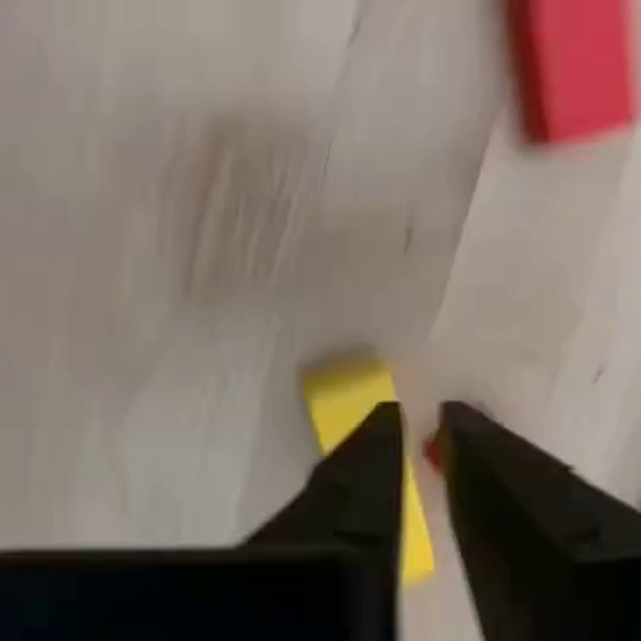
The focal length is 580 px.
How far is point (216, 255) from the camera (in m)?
0.159
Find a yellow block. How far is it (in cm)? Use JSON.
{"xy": [348, 390], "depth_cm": 16.7}
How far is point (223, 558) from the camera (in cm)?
3.4
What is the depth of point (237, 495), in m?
0.184
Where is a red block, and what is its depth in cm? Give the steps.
Position in the image: (568, 32)
Opposite edges: (521, 72), (631, 64)
Size in pixels = sqrt((631 - 521)**2 + (72 - 64)**2) = 110 px
Actual size ~ 3.0 cm
Depth = focal length * actual size / size in pixels = 580 * 3.0 / 110 = 15.8 cm
